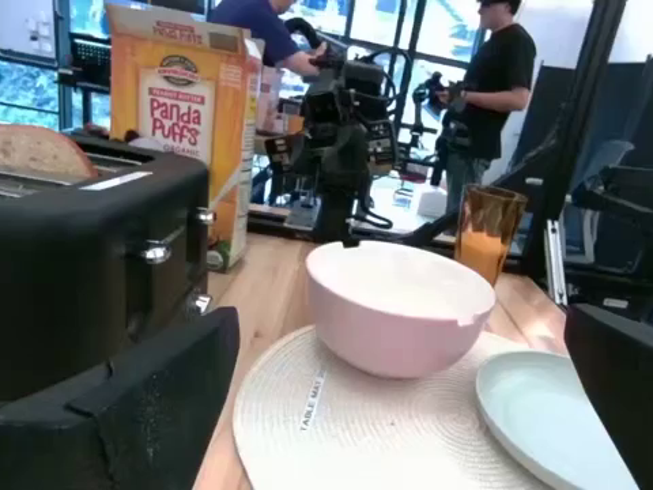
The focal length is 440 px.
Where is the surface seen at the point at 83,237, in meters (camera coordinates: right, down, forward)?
(-0.124, -0.004, 0.237)

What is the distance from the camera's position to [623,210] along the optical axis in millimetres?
778

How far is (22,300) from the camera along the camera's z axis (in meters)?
0.23

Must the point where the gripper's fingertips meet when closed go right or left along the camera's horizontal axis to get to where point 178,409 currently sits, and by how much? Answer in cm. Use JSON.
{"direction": "left", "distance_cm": 4.6}

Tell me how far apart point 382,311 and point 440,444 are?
11.6 centimetres

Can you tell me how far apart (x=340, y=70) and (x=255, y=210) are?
0.985 feet

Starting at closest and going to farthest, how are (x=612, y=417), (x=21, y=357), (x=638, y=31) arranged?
1. (x=612, y=417)
2. (x=21, y=357)
3. (x=638, y=31)

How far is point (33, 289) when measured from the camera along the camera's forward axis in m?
0.23

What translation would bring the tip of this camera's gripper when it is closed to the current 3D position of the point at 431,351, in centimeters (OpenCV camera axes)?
(6.8, 6.8, 24.8)

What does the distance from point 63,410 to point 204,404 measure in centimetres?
3.2

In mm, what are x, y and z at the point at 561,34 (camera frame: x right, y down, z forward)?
(1715, -1538, 3077)

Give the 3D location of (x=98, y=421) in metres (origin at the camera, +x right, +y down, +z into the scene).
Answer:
(-0.031, 0.024, 0.062)

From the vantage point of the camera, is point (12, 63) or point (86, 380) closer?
point (86, 380)

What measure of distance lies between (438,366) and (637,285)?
63.6 centimetres

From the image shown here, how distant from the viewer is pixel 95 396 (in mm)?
66

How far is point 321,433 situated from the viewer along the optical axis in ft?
1.10

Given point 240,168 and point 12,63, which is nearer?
point 240,168

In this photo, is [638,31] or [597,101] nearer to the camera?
[597,101]

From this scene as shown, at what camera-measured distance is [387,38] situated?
3.44 meters

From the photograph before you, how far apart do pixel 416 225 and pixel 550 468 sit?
23.52 inches

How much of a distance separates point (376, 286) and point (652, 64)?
3642 mm

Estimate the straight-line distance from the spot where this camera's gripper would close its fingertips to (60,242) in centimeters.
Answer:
19.5

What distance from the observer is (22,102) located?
3463 mm

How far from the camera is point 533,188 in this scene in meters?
0.75

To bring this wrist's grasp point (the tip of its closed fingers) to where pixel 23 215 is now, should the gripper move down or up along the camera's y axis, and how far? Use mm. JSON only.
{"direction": "up", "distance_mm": 34}

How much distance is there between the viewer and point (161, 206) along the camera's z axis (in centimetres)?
31.9

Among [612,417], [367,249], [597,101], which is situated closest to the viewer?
[612,417]
